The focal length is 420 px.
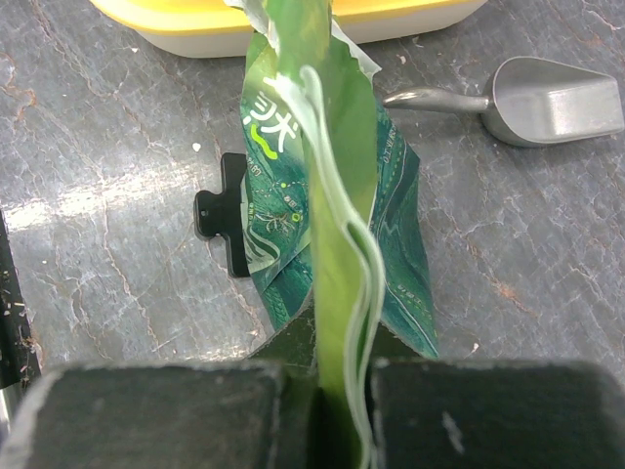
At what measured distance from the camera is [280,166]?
0.239 m

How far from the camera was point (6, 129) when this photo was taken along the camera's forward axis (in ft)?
1.120

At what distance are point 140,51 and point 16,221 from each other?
0.167 metres

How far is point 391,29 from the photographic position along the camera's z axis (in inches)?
14.12

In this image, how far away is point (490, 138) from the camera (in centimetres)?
38.4

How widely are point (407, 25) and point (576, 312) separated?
29.8 cm

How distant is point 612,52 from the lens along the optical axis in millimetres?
415

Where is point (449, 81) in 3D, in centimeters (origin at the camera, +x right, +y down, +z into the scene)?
(13.0, -14.5, 38.9)

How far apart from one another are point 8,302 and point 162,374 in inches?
14.28

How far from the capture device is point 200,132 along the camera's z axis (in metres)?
0.357

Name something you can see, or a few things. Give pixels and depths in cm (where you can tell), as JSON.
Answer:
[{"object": "litter box", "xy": [224, 20], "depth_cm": 28.4}, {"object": "flattened bag", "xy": [320, 194]}, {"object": "grey metal scoop", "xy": [544, 102], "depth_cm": 38.6}]

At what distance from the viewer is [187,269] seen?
0.338 meters

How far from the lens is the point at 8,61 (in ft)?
1.148

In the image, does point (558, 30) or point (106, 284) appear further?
point (558, 30)

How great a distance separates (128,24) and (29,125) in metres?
0.129

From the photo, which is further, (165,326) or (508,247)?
(508,247)

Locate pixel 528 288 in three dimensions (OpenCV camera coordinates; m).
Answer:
(0.195, 0.049, 0.364)

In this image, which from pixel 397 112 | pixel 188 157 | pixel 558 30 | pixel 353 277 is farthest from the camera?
pixel 558 30
